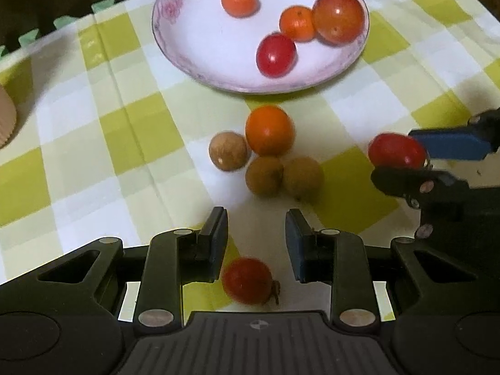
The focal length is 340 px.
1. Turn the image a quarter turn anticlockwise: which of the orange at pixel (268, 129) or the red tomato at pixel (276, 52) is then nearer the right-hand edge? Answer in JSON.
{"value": "the orange"}
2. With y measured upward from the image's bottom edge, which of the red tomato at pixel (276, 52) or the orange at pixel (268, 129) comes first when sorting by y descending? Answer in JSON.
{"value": "the red tomato"}
